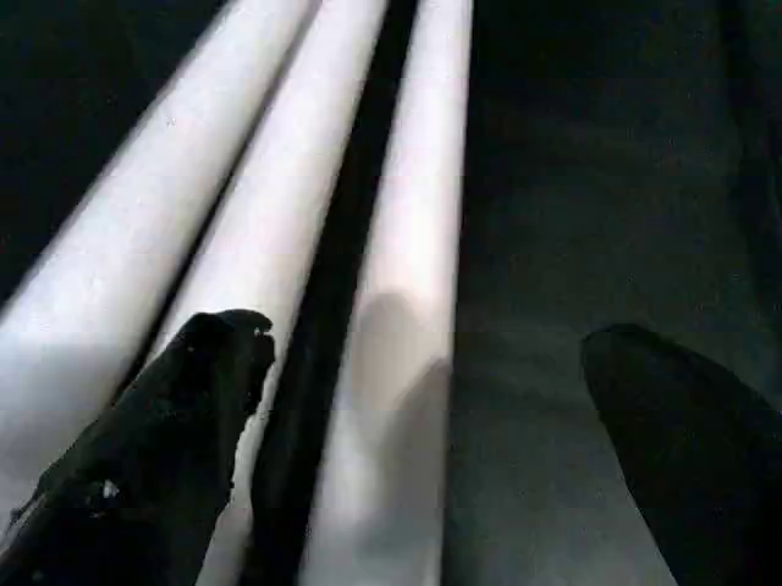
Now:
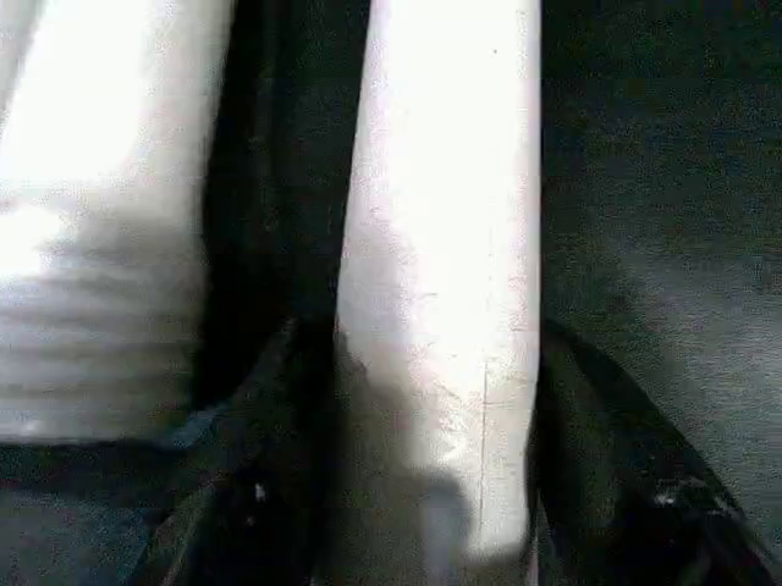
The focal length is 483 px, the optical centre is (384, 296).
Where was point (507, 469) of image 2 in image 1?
out of view
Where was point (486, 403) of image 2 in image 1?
out of view
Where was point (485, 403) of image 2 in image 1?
out of view
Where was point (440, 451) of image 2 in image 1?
out of view
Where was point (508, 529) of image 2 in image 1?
out of view
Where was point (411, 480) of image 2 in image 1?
out of view
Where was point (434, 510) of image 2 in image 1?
out of view
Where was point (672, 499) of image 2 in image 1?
on the gripper
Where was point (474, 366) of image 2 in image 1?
out of view
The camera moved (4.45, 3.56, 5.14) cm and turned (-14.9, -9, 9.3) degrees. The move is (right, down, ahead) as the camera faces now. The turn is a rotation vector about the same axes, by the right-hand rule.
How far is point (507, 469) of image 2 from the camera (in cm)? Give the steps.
Same point in image 1: out of view, so can't triangulate
Depth by eye ≈ 8.2 cm
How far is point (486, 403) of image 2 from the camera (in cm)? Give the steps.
Same point in image 1: out of view, so can't triangulate
Depth by eye ≈ 8.3 cm
